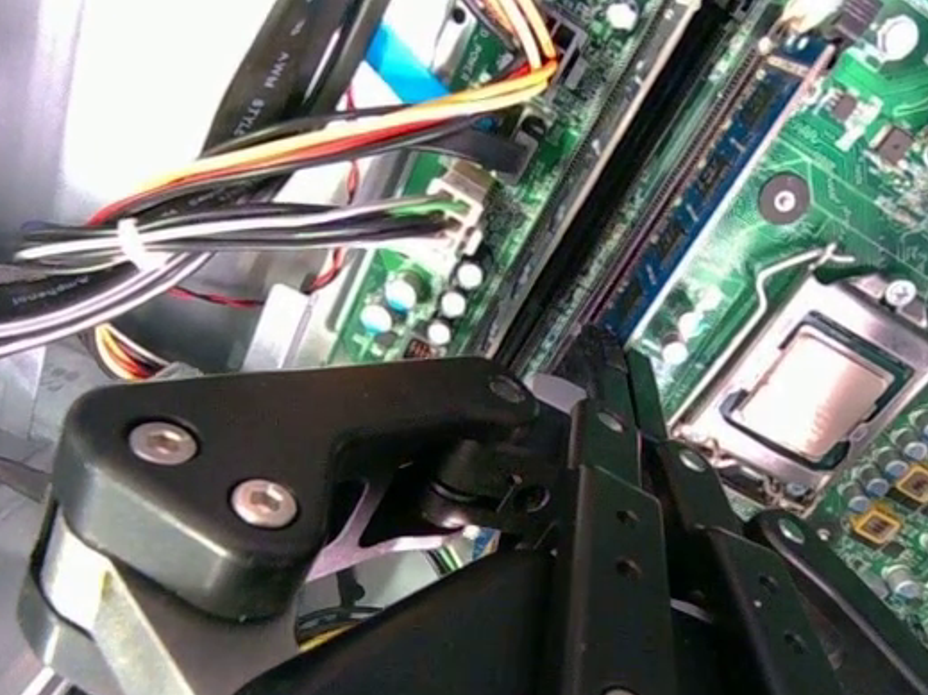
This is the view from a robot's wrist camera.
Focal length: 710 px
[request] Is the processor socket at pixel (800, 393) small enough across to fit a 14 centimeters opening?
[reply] yes
